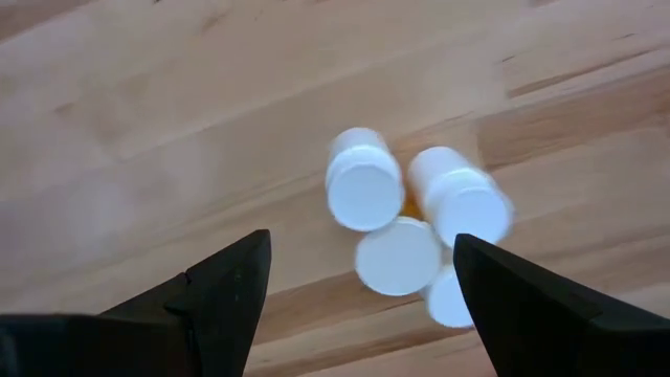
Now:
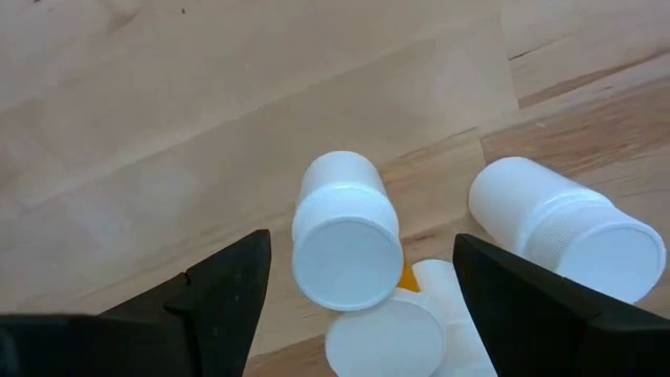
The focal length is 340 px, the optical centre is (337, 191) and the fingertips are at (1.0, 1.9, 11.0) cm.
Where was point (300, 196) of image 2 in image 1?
[329, 158]
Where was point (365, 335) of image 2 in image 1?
[382, 250]
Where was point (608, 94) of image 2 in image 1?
[576, 91]
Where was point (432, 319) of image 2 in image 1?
[429, 236]
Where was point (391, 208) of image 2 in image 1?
[395, 166]
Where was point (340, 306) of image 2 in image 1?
[367, 226]
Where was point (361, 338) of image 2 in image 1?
[379, 253]
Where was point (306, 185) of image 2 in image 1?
[337, 148]
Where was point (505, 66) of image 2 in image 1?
[494, 67]
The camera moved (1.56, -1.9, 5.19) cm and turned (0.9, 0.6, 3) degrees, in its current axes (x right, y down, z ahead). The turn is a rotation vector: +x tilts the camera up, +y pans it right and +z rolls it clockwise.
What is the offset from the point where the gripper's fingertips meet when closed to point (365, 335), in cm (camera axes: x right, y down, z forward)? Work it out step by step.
In image 1: (382, 250)
Lens distortion: small
Corrected for the turn = (382, 250) rotated by (-0.9, -0.6, -3) degrees = (382, 253)
Disparity in y = 253 - 335 = -82 px
Pixels from centre = 253 - 191 = 62 px
Depth = (focal length * move down - pixels from centre * move ahead) / disparity = (340 * (-1.9) - 62 * 5.19) / (-82) = (-646 - 321.78) / (-82) = -967.78 / (-82) = 11.8 cm
Right of the camera = (x - centre x) * depth / focal length = (365 - 337) * 11.8 / 340 = 1.0 cm
Down from the camera = (y - centre y) * depth / focal length = (335 - 191) * 11.8 / 340 = 5.0 cm
Offset = (right, down, depth) - fingertips = (1.0, 5.0, 11.8) - (1.0, 1.9, 11.0) = (0.0, 3.1, 0.8) cm
Is that point where the fingertips would close? no
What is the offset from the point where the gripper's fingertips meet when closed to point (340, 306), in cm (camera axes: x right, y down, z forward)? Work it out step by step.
In image 1: (367, 226)
Lens distortion: small
Corrected for the turn = (367, 226) rotated by (-0.9, -0.6, -3) degrees = (365, 230)
Disparity in y = 230 - 306 = -76 px
Pixels from centre = 230 - 191 = 39 px
Depth = (focal length * move down - pixels from centre * move ahead) / disparity = (340 * (-1.9) - 39 * 5.19) / (-76) = (-646 - 202.41) / (-76) = -848.41 / (-76) = 11.2 cm
Right of the camera = (x - centre x) * depth / focal length = (340 - 337) * 11.2 / 340 = 0.1 cm
Down from the camera = (y - centre y) * depth / focal length = (306 - 191) * 11.2 / 340 = 3.8 cm
Offset = (right, down, depth) - fingertips = (0.1, 3.8, 11.2) - (1.0, 1.9, 11.0) = (-0.9, 1.9, 0.2) cm
Is that point where the fingertips would close? no
